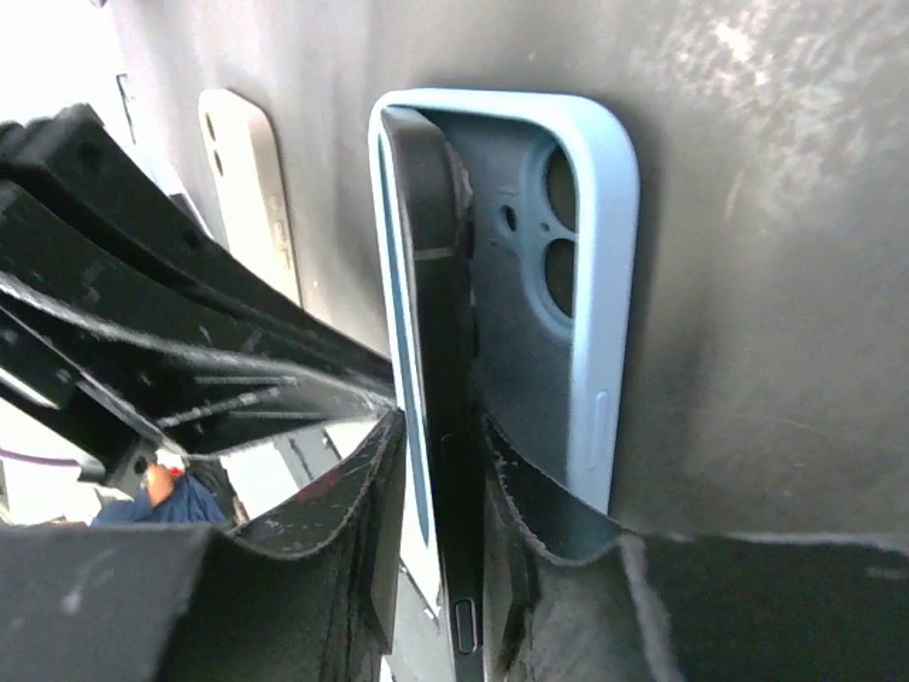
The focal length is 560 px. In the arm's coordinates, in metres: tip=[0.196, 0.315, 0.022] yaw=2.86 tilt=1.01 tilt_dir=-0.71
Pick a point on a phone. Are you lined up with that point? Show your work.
Phone: pixel (242, 148)
Going straight down, the gripper lands at: (478, 405)
Offset right in the image ≈ -0.156 m
Offset up in the image ≈ 0.047 m
Image right, in the arm's axes = (cos(yaw), sin(yaw)) = (cos(2.86), sin(2.86)) = (-0.961, 0.278)
Image up, in the arm's axes = (-sin(yaw), cos(yaw)) = (-0.278, -0.961)
Move = offset right × image right + offset up × image up = -0.156 × (-0.961, 0.278) + 0.047 × (-0.278, -0.961) = (0.137, -0.089) m
Target = tip + move = (0.196, 0.315) + (0.137, -0.089) = (0.333, 0.226) m
Distance to move = √(0.137² + (-0.089)²) = 0.163 m
Lined up (within 0.02 m)? 0.163 ≥ 0.02, so no
